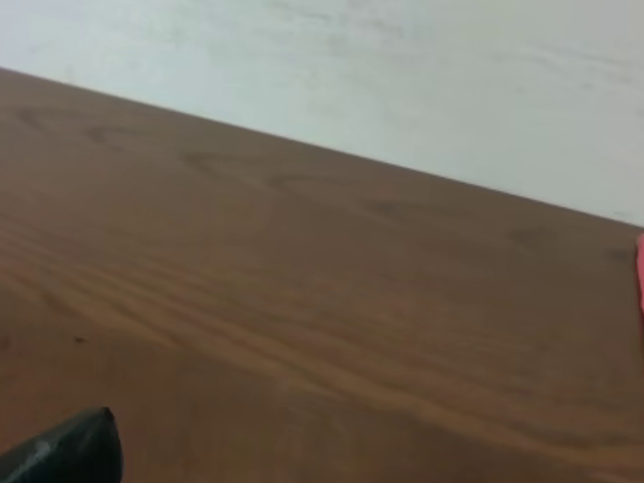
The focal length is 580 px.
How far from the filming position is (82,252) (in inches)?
16.91

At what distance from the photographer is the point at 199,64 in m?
0.646

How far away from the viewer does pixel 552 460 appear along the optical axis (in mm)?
297

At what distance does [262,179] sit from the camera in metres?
0.558

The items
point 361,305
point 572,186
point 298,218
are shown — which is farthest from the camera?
point 572,186

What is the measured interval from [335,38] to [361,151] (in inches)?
4.67

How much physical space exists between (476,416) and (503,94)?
33.8 centimetres

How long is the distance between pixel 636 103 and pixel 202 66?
0.447m

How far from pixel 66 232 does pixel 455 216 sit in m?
0.321

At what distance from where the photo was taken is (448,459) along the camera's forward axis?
0.970 feet

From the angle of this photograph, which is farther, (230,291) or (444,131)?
(444,131)

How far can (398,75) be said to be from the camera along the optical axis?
0.569 m

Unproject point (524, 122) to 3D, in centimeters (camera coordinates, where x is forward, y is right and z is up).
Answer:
(54.3, 19.9, 11.7)

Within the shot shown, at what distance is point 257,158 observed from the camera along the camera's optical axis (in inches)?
23.47

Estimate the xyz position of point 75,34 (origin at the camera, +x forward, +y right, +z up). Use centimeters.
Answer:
(68.7, -27.6, 23.4)

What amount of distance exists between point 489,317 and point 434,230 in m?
0.122

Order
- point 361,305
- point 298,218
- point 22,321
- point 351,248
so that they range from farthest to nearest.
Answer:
point 298,218
point 351,248
point 361,305
point 22,321

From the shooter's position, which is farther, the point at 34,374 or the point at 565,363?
the point at 565,363

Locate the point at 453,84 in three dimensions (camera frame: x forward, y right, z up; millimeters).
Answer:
(553, 130, 155)

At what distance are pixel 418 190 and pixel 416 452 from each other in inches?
12.49

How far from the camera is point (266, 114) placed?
0.643 metres

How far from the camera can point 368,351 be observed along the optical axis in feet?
1.189

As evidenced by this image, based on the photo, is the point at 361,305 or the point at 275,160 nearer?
the point at 361,305
